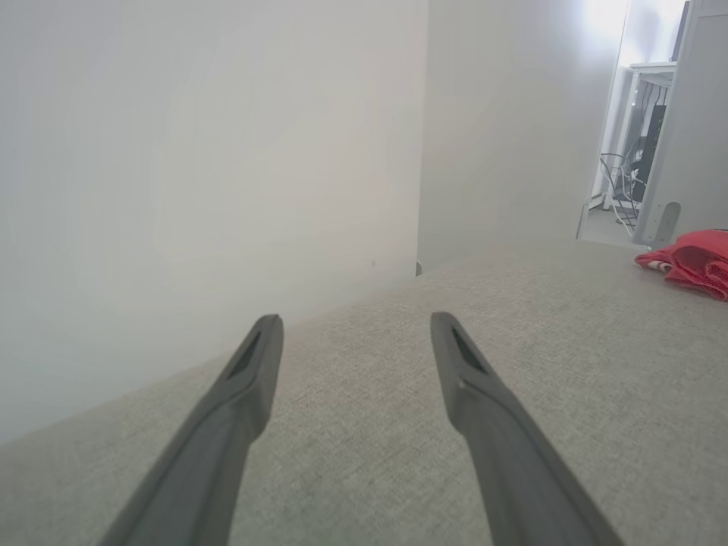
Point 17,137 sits 9.7in from the camera.
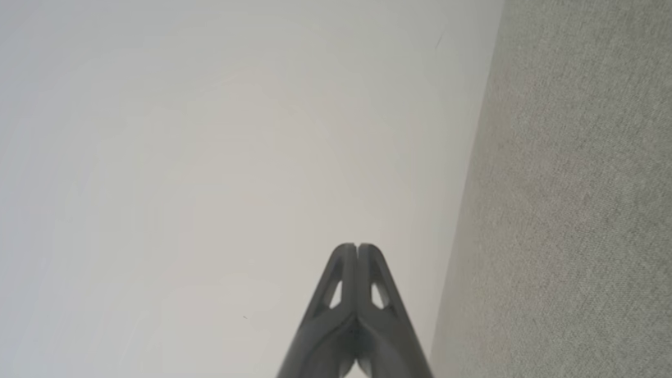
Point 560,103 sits 9.2in from the camera.
